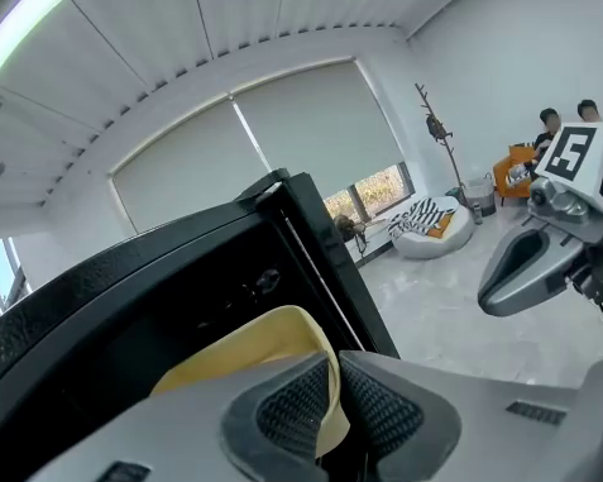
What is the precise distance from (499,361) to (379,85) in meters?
3.191

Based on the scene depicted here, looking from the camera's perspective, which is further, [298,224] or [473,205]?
[473,205]

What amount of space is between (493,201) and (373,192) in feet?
5.205

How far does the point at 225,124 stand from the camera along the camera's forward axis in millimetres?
1984

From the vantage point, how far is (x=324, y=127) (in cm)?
219.6

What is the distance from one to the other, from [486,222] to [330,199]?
1932 mm

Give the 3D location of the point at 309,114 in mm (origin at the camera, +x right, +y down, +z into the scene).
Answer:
(48, -1543, 2139)

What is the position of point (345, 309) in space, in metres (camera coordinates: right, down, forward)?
(0.063, 0.100, 0.262)

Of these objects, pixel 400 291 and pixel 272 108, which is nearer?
pixel 400 291

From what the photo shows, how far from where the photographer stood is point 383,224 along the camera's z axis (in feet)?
7.713

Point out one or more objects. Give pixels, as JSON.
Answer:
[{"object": "fridge", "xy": [86, 300]}]

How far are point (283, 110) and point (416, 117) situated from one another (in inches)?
65.17

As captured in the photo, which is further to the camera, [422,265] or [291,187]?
[422,265]

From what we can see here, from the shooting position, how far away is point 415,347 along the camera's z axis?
92.3cm

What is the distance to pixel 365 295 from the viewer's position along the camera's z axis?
0.270 m

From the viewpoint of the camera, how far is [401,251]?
6.338 feet

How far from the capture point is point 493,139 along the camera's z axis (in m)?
1.345

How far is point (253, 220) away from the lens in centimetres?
21.6
